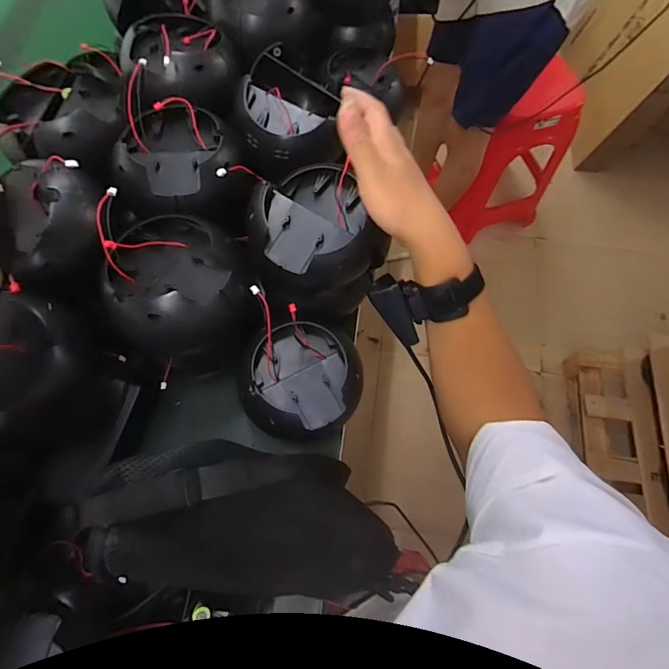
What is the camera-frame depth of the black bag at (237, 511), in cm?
38.1
